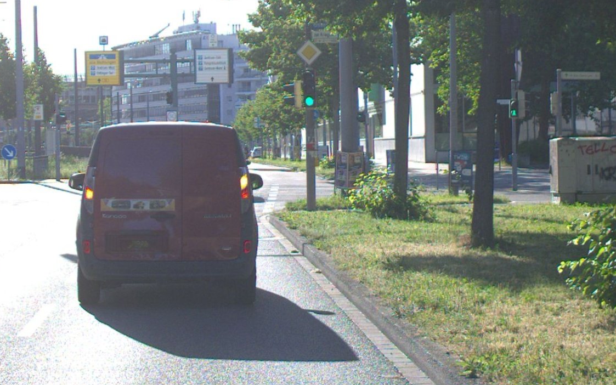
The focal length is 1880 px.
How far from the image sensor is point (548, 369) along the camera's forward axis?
39.5ft

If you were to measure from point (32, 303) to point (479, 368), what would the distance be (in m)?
7.69

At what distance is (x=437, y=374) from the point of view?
43.6 ft

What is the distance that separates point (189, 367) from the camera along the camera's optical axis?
546 inches

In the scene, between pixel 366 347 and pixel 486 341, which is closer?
pixel 486 341

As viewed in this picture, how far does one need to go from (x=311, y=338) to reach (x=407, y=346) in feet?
4.15

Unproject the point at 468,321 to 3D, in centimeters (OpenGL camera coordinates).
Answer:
(133, -106, -1562)

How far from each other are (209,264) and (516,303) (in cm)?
285

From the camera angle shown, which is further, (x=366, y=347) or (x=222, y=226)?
(x=222, y=226)

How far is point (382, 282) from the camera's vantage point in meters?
19.9

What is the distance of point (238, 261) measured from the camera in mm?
17401

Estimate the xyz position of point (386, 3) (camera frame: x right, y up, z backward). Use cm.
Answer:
(136, 323, -3238)

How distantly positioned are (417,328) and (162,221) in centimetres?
295

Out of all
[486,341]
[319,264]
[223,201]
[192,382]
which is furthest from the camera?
[319,264]

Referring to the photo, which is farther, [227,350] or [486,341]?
[227,350]

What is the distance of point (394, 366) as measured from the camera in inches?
562

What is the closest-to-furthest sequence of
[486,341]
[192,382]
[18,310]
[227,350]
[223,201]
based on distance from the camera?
[192,382]
[486,341]
[227,350]
[223,201]
[18,310]

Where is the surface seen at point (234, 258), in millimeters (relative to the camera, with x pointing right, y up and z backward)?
(-678, -601, -17364)

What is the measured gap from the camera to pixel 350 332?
16.8 meters

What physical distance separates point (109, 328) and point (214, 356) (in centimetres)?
234

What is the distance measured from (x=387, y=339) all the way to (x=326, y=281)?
22.7 feet

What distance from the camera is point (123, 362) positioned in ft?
46.7

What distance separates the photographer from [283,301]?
19843 millimetres
